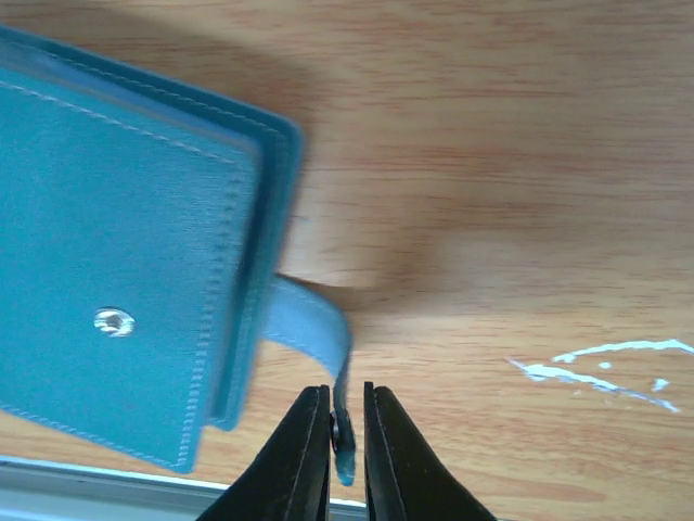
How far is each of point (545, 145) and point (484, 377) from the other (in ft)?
0.217

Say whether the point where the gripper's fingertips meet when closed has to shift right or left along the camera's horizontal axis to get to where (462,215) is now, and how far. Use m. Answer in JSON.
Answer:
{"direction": "right", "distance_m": 0.027}

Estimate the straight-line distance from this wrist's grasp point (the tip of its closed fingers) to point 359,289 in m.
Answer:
0.031

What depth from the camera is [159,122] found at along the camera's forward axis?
0.249 ft

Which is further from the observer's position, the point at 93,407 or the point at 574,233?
the point at 93,407

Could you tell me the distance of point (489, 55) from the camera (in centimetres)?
8.2

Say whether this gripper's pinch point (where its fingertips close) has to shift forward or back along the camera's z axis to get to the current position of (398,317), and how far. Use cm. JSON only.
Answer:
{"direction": "forward", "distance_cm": 2.0}

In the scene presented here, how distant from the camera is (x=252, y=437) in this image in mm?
149

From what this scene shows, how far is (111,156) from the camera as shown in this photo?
79mm

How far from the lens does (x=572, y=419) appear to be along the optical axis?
0.125 metres

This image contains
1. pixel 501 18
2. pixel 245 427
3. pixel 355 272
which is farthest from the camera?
pixel 245 427

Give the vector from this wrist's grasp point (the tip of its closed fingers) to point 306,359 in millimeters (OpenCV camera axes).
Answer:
(-12, -3, 31)

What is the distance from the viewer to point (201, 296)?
9.3cm

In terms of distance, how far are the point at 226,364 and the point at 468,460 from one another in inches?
3.37

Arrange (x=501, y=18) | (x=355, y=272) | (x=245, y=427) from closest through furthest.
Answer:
1. (x=501, y=18)
2. (x=355, y=272)
3. (x=245, y=427)

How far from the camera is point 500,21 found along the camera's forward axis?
0.079m

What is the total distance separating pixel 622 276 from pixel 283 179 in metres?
0.083

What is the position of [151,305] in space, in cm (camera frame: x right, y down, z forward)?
(-4.4, 1.1, 9.6)

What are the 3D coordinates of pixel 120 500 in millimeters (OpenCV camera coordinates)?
(-103, 112, 195)

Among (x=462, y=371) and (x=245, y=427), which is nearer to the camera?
(x=462, y=371)

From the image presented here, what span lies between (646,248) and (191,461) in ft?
0.431

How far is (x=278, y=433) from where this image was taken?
0.231 feet

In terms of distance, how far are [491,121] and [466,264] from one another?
3.4 centimetres

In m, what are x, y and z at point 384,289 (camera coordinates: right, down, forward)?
(0.011, 0.008, 0.111)

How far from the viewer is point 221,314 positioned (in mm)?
95

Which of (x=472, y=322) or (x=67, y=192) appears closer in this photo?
(x=67, y=192)
